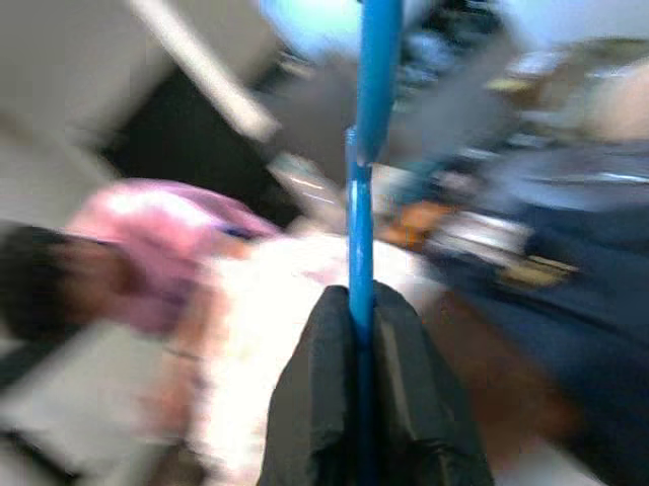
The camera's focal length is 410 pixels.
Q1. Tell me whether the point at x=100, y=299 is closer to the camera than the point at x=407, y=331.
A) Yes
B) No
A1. B

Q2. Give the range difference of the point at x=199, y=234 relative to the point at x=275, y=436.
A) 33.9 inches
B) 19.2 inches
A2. A

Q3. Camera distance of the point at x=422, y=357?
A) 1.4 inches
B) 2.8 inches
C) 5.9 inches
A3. B

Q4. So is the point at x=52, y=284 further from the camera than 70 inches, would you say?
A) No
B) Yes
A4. A

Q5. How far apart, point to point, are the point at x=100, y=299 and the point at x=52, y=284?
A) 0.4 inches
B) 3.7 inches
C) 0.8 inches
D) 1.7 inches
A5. B

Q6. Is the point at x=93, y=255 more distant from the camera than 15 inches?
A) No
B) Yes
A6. B

